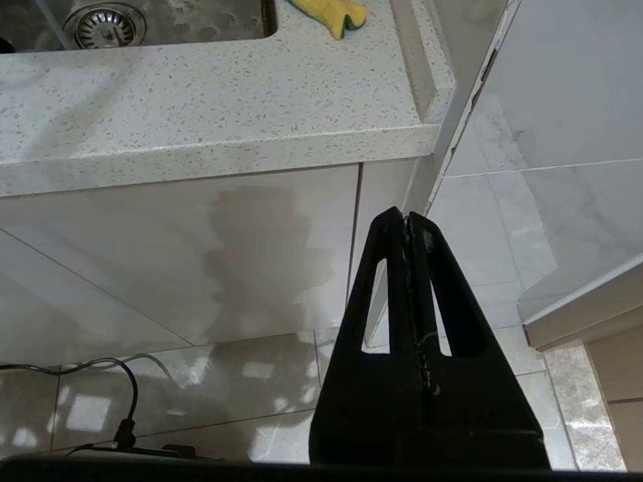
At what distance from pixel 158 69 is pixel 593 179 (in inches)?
14.63

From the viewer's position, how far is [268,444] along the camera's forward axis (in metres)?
0.957

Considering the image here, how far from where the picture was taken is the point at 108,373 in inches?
39.60

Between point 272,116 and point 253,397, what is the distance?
814 mm

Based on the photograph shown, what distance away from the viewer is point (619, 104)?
0.271m

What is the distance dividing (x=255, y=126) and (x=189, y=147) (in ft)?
0.151

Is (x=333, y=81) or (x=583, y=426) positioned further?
(x=583, y=426)

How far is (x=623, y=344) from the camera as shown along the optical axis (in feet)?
2.825

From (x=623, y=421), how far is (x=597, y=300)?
0.426 meters

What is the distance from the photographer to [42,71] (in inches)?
12.91

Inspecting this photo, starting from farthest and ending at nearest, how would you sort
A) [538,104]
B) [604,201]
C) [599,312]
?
1. [599,312]
2. [604,201]
3. [538,104]

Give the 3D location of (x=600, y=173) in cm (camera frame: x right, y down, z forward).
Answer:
(24.5, -5.9, 35.8)

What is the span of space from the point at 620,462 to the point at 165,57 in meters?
1.181

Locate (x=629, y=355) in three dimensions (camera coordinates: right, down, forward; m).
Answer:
(0.651, 0.242, 0.849)

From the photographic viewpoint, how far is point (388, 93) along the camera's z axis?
318 mm

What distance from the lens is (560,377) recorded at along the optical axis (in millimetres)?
988

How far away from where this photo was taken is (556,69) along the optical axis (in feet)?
0.774

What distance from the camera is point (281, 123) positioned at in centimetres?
30.4

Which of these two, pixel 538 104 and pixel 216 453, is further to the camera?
pixel 216 453

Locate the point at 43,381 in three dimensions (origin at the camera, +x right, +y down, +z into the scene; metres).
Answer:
(-0.604, 0.307, 1.003)

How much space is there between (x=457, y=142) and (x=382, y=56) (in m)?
0.101

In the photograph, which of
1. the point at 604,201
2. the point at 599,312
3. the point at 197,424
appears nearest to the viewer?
the point at 604,201

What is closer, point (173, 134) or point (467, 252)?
point (173, 134)
